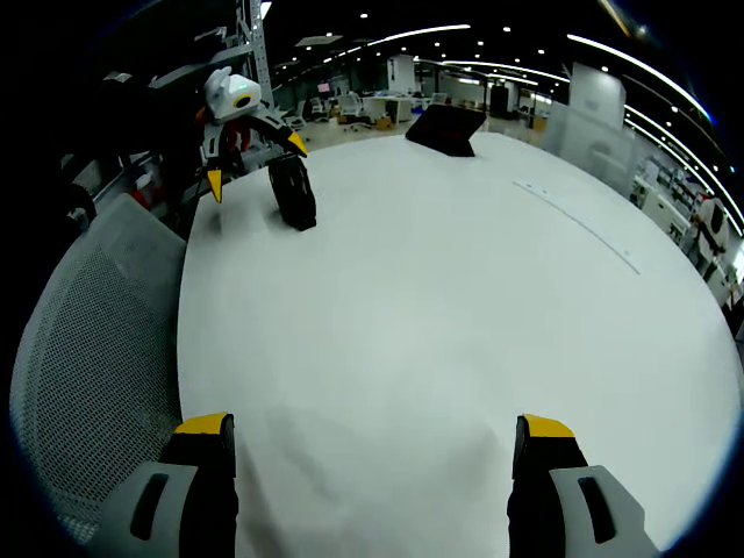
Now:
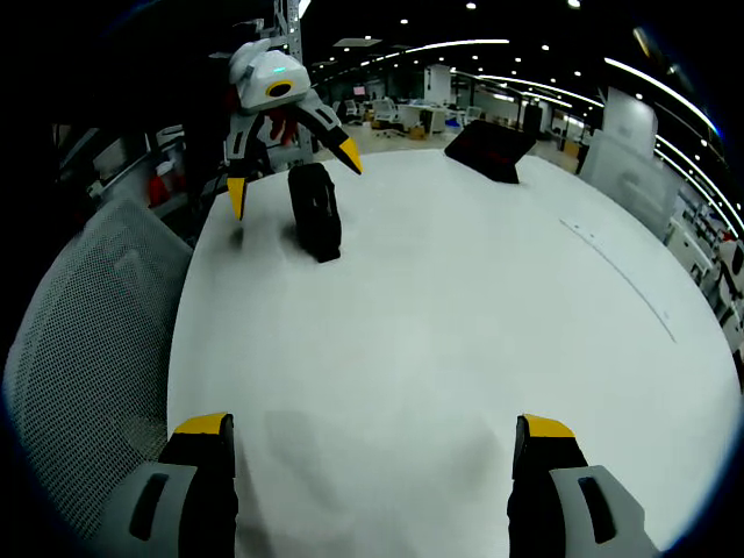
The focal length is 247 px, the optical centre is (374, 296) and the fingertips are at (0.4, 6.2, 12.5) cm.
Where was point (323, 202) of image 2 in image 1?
[299, 182]
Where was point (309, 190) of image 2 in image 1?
[287, 172]
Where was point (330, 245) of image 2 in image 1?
[307, 216]
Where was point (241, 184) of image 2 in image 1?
[219, 176]
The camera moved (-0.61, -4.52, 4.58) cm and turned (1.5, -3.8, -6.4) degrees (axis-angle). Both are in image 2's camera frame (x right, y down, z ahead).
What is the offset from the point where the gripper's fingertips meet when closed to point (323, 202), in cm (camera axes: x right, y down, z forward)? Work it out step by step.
Same point in image 1: (299, 182)
Lens distortion: too large to triangulate
Depth by eye ≈ 23.3 cm
Right of the camera ≈ -5.1 cm
Down from the camera ≈ -9.5 cm
From the fingertips = (right, down, depth) - fingertips = (-5.1, -9.5, 23.3) - (0.4, 6.2, 12.5) = (-5.5, -15.7, 10.8) cm
Would the fingertips close on that exact spot? no
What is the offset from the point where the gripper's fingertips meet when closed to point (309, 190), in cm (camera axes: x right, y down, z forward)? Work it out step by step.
Same point in image 1: (287, 172)
Lens distortion: too large to triangulate
Depth by eye ≈ 22.9 cm
Right of the camera ≈ -6.6 cm
Down from the camera ≈ -10.9 cm
From the fingertips = (right, down, depth) - fingertips = (-6.6, -10.9, 22.9) - (0.4, 6.2, 12.5) = (-7.0, -17.1, 10.4) cm
Would the fingertips close on that exact spot? no
